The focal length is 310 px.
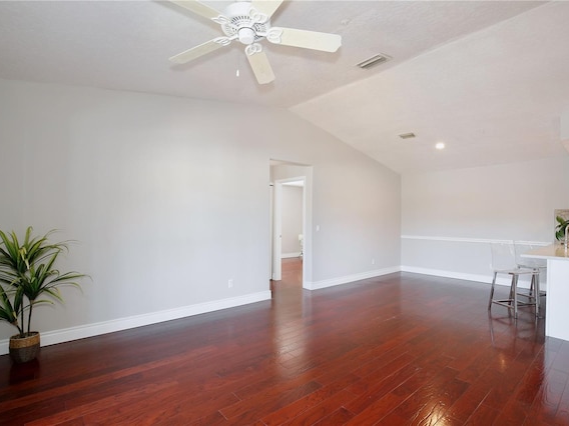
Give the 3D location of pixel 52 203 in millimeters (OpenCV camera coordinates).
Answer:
(-2474, -102, 3404)

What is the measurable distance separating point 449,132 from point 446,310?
2.92 metres

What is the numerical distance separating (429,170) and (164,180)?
578 cm

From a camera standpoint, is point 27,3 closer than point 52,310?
Yes

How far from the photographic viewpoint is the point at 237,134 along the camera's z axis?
4699 millimetres

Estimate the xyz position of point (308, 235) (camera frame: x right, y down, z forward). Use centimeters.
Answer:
(45, 42, 569)

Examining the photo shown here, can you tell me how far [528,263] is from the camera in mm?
4976

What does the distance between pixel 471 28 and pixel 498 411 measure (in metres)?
3.26

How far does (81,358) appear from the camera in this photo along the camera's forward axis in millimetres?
3082

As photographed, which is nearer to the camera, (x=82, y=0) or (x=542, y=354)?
(x=82, y=0)

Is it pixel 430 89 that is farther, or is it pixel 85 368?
pixel 430 89

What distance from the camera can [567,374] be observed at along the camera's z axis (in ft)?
8.53

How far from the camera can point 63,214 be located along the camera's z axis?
3459mm

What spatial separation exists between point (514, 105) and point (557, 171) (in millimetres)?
2314

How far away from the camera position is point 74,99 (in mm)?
3489

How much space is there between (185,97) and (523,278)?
6660mm

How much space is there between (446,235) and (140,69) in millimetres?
6576

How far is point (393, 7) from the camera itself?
2410mm

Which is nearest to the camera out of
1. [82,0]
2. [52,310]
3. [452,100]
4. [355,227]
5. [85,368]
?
[82,0]

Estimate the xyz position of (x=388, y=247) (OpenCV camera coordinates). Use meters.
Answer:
(2.48, 0.82, 7.19)

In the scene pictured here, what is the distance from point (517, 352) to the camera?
3035 mm

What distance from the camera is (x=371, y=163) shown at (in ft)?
22.2

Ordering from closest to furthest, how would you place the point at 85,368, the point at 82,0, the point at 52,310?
the point at 82,0
the point at 85,368
the point at 52,310
